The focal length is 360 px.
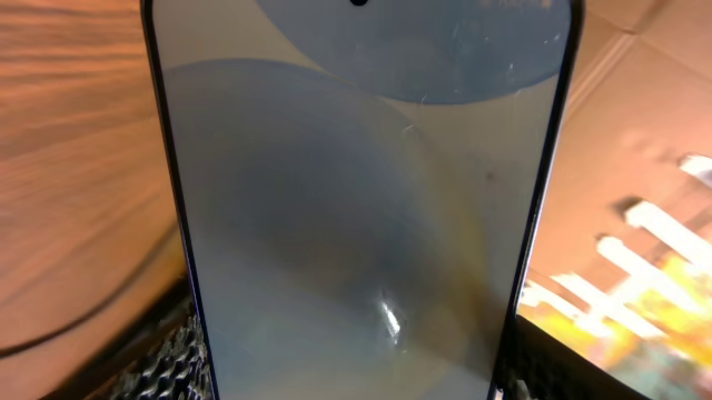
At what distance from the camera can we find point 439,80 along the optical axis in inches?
2.55

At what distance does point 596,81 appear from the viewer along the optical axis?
0.75 metres

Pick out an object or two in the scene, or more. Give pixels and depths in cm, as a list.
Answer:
- phone (356, 200): 7.3 cm

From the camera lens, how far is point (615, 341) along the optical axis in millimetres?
1030

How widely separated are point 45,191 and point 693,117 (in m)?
1.03

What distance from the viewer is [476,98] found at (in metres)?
0.07

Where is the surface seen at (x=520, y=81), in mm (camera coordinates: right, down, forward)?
(29, -21, 63)

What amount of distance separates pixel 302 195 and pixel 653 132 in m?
0.95

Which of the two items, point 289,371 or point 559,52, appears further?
point 289,371

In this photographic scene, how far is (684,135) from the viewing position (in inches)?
29.53

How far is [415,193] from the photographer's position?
7.2 centimetres

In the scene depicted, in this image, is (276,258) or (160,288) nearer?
(276,258)

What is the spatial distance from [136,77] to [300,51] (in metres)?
0.21

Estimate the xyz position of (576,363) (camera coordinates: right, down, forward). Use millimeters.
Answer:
(40, 30, 65)

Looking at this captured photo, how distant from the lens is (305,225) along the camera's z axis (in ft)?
0.25

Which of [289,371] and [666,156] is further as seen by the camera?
[666,156]

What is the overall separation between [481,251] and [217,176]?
5.6cm

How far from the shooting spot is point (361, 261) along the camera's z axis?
0.256 feet
